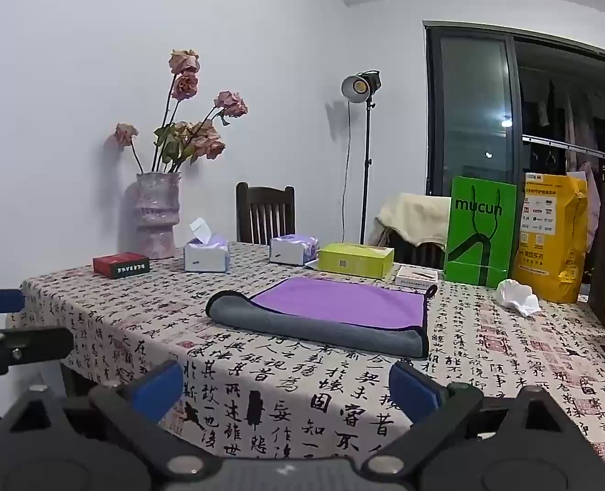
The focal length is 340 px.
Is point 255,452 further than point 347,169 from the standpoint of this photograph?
No

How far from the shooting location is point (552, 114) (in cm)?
259.0

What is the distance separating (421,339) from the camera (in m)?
0.380

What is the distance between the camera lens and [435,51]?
2.106 m

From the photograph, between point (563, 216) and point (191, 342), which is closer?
point (191, 342)

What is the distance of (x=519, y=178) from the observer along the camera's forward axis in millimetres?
1967

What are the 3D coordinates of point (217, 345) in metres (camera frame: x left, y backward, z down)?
(0.101, -0.386, 0.119)

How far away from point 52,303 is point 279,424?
0.509 meters

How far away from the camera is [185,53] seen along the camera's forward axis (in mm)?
712

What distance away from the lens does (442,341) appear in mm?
429

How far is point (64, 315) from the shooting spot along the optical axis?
492 mm

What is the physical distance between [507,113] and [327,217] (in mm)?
1516

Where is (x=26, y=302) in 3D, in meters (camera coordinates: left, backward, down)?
(0.644, -0.598, 0.112)

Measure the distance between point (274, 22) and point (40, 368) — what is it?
68.78 inches

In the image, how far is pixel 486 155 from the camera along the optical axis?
2096 millimetres

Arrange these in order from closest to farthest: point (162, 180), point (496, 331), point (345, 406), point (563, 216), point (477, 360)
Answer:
point (345, 406)
point (477, 360)
point (496, 331)
point (563, 216)
point (162, 180)

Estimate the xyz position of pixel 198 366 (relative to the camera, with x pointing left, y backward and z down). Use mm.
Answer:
(115, -347, 132)

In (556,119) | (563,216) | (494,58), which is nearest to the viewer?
(563,216)

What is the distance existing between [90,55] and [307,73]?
1345 millimetres

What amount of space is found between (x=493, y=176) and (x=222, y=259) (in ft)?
6.876

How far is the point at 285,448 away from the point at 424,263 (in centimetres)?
151.4

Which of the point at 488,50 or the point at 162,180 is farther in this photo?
the point at 488,50

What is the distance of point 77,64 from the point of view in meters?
0.671
